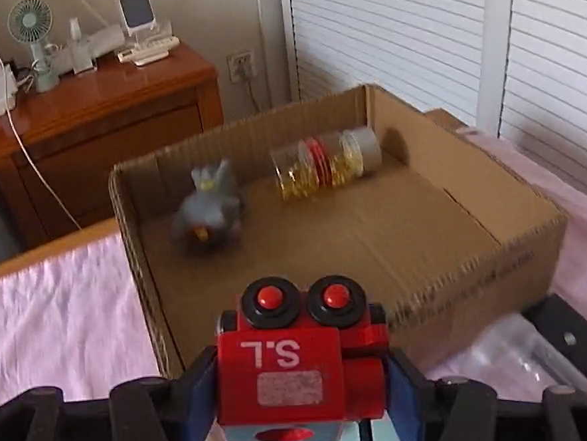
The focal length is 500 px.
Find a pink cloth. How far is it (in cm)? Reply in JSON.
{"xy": [64, 322], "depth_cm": 35.2}
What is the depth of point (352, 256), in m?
0.356
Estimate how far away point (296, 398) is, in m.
0.125
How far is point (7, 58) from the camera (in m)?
0.980
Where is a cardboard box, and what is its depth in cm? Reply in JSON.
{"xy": [444, 239], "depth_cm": 35.9}
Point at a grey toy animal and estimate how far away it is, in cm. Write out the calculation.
Pixel: (208, 215)
Edge pixels: (188, 196), (240, 217)
Apparent span = sqrt((240 - 188)^2 + (217 - 196)^2) = 56 px
Real span: about 4.2 cm
Depth = focal length * real span / apparent span = 500 * 4.2 / 56 = 37.5 cm
